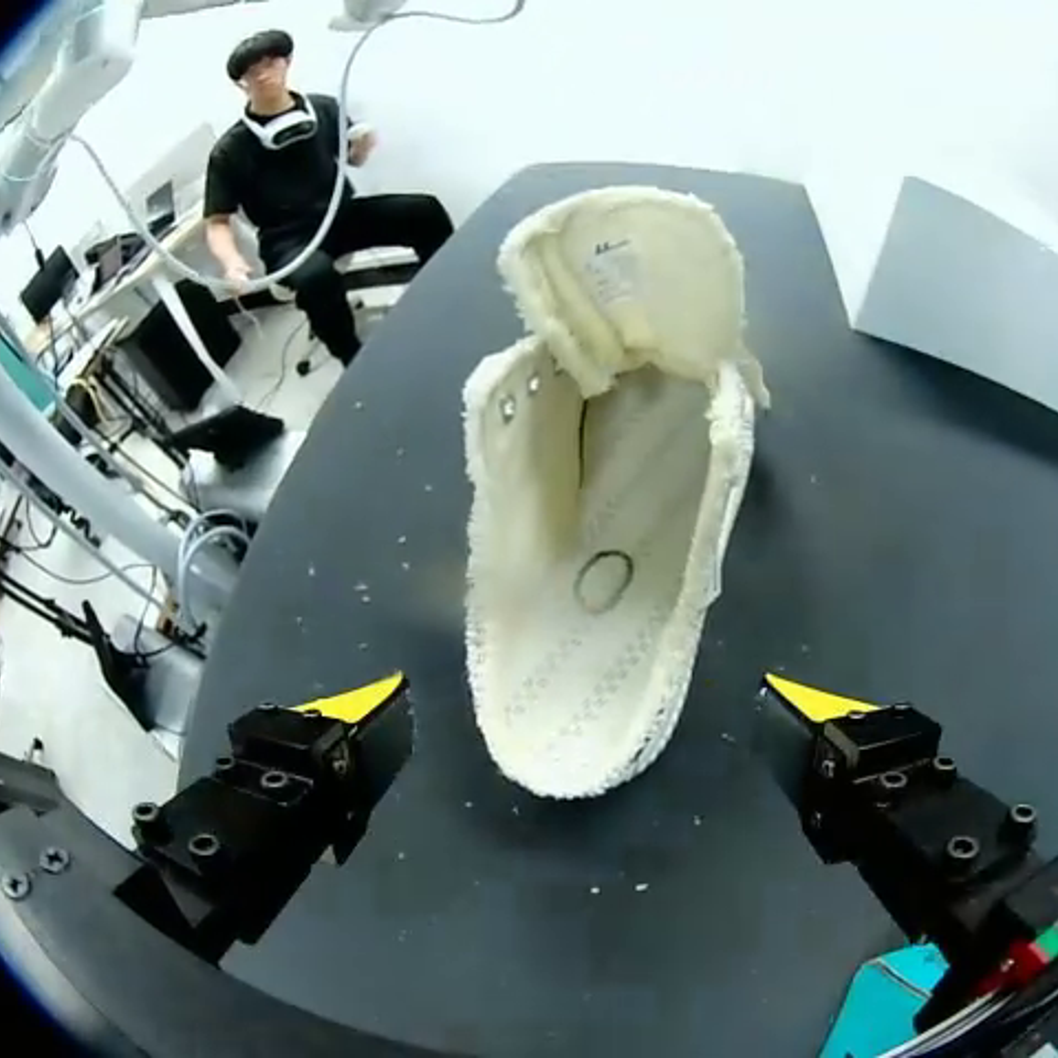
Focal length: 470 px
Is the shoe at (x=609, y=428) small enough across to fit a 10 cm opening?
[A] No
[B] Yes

B

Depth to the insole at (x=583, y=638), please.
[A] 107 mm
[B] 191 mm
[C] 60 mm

B

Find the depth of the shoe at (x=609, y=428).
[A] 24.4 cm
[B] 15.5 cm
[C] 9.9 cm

A

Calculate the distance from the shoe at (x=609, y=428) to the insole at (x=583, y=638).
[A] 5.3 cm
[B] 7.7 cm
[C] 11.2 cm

C

